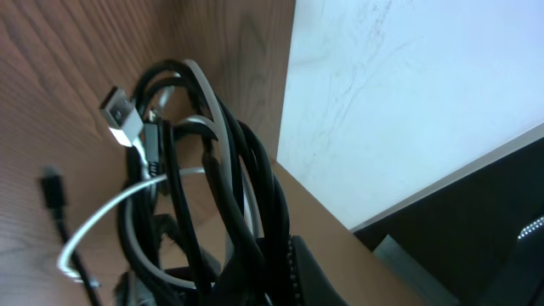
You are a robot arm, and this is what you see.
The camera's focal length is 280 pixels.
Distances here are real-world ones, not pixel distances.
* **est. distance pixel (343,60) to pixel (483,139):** 224 millimeters.
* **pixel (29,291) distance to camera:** 483 millimeters.
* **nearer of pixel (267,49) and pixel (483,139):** Pixel (483,139).
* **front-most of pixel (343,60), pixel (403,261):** Pixel (343,60).
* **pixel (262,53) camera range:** 473 millimeters.
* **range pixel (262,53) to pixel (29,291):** 584 millimeters.
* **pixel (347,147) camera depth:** 606 millimeters.
